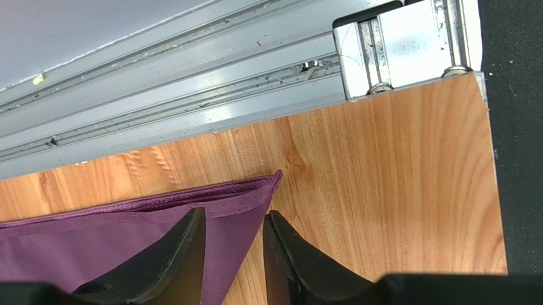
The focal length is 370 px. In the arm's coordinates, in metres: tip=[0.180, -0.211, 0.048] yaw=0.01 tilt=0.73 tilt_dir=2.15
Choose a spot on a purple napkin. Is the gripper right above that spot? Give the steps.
Purple napkin: at (58, 248)
Going straight down, the gripper lands at: (260, 197)
Error right in the picture ≈ -0.157 m
Error up in the picture ≈ -0.063 m
Picture right, in the arm's axes = (cos(yaw), sin(yaw)) = (cos(0.01), sin(0.01)) = (1.000, 0.010)
Picture up, in the arm's axes = (-sin(yaw), cos(yaw)) = (-0.010, 1.000)
Move = error right × picture right + error up × picture up = -0.157 × (1.000, 0.010) + (-0.063) × (-0.010, 1.000) = (-0.156, -0.065) m
New position = tip + move = (0.180, -0.211) + (-0.156, -0.065) = (0.024, -0.276) m
Distance to move = √((-0.156)² + (-0.065)²) = 0.169 m
Lined up (within 0.02 m)? 0.169 ≥ 0.02, so no
